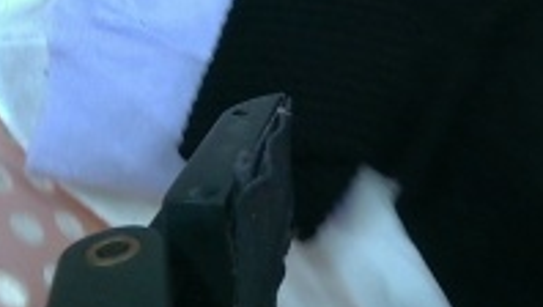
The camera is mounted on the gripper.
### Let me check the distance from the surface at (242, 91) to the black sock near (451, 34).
about 5.4 centimetres

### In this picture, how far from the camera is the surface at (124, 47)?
about 16.4 centimetres

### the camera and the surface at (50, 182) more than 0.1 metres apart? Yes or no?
yes

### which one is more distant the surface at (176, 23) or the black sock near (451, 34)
the surface at (176, 23)

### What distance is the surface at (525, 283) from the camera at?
about 14.4 centimetres

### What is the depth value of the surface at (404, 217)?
about 15.2 centimetres

